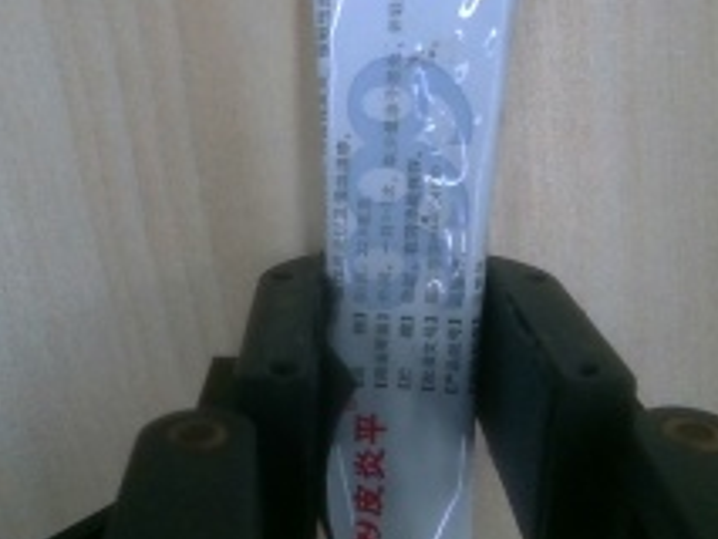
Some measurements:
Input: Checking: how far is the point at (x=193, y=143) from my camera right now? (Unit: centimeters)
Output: It's 10 centimetres away.
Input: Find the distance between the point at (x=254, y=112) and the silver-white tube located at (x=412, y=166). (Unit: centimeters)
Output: Best guess: 3 centimetres.
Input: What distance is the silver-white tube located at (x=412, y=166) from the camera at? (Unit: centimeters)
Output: 8 centimetres or so.
